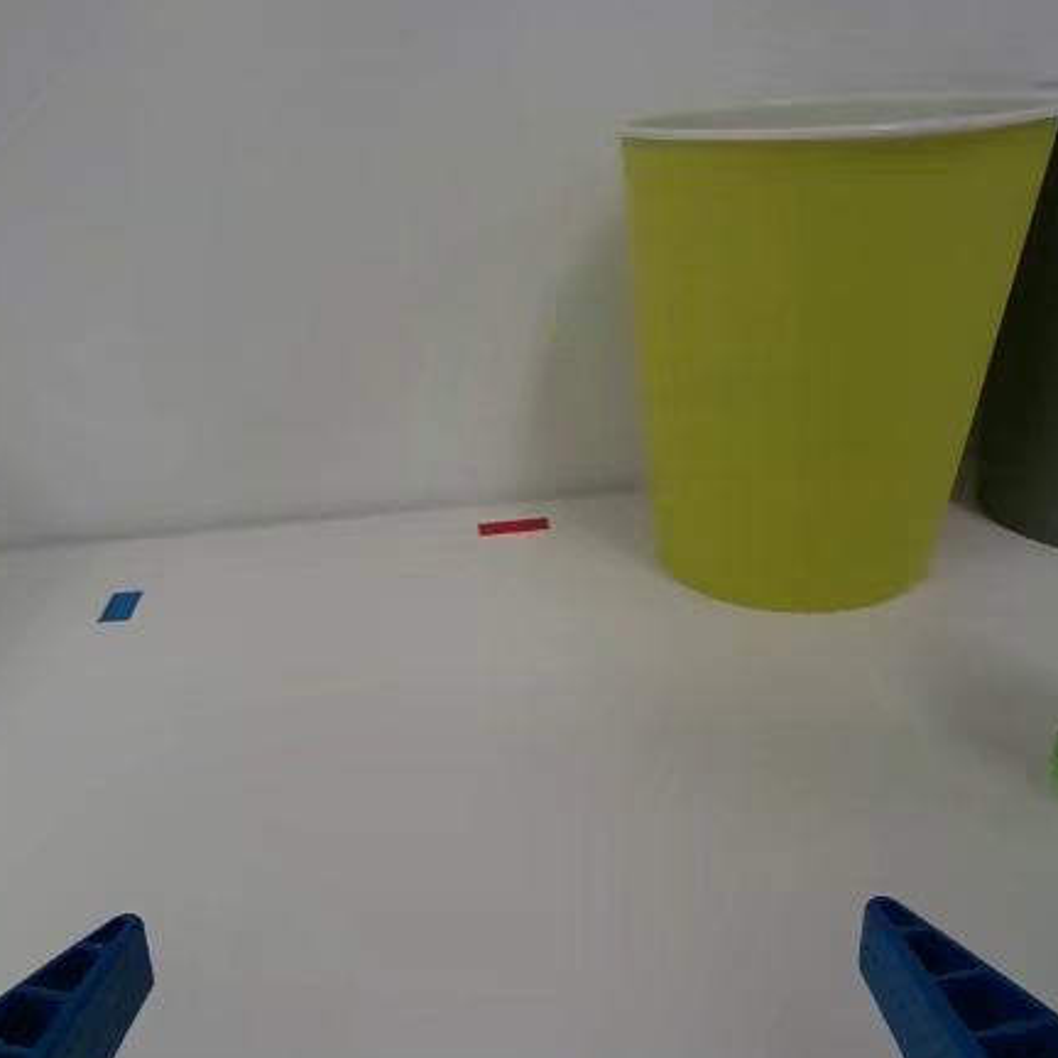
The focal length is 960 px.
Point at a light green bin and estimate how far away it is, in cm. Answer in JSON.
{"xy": [814, 353], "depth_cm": 42.7}
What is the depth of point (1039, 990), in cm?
29.6
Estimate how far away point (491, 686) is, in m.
0.47
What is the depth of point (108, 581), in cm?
60.0
